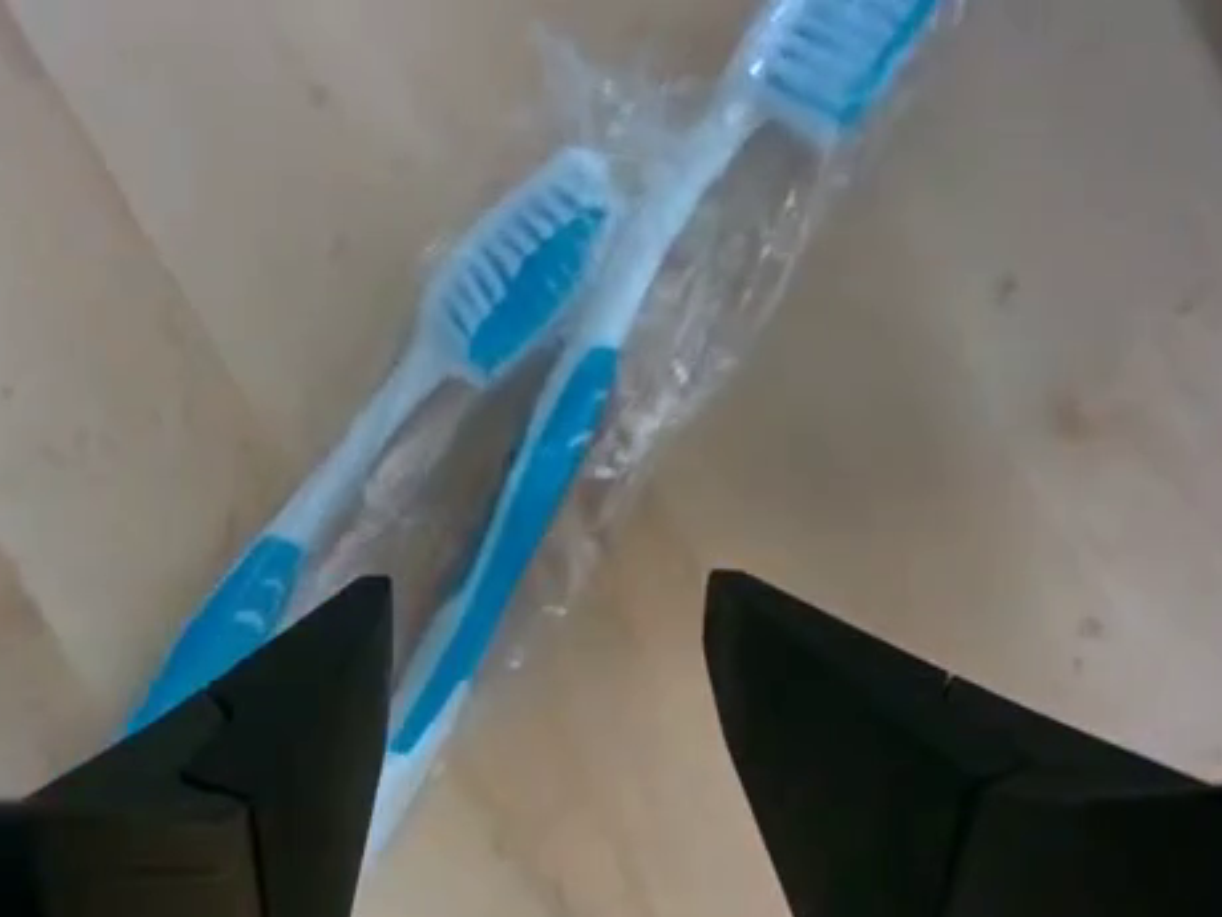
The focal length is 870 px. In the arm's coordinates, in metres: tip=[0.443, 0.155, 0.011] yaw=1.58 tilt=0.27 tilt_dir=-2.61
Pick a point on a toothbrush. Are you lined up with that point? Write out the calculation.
Toothbrush: pixel (508, 277)
Spot straight below the gripper: (572, 587)
Error right in the picture ≈ -0.009 m
Error up in the picture ≈ 0.043 m
Picture right, in the arm's axes = (cos(yaw), sin(yaw)) = (cos(1.58), sin(1.58)) = (-0.009, 1.000)
Picture up, in the arm's axes = (-sin(yaw), cos(yaw)) = (-1.000, -0.009)
Move = error right × picture right + error up × picture up = -0.009 × (-0.009, 1.000) + 0.043 × (-1.000, -0.009) = (-0.043, -0.009) m
Goal = tip + move = (0.443, 0.155) + (-0.043, -0.009) = (0.400, 0.146) m
Length of the move = √((-0.043)² + (-0.009)²) = 0.044 m
Lined up (within 0.02 m)? 0.044 ≥ 0.02, so no
